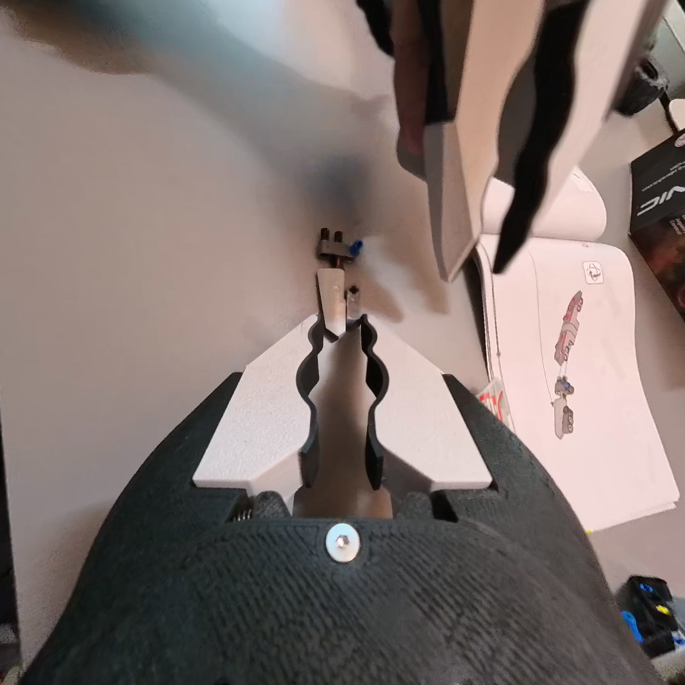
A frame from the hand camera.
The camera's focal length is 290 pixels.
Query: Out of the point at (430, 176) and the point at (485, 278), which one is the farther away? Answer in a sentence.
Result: The more distant is the point at (485, 278).
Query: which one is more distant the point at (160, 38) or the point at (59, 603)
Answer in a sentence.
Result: The point at (160, 38), it's more distant.
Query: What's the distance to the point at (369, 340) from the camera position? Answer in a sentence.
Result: It's about 12.2 centimeters away.
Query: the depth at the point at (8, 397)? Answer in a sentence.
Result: I'd say 11.4 centimeters.
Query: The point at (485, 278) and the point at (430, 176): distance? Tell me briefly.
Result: Around 8.8 centimeters.
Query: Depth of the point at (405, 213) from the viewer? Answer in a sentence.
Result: It's 19.0 centimeters away.
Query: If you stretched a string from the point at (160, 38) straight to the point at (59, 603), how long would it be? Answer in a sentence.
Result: I'd say 28.4 centimeters.
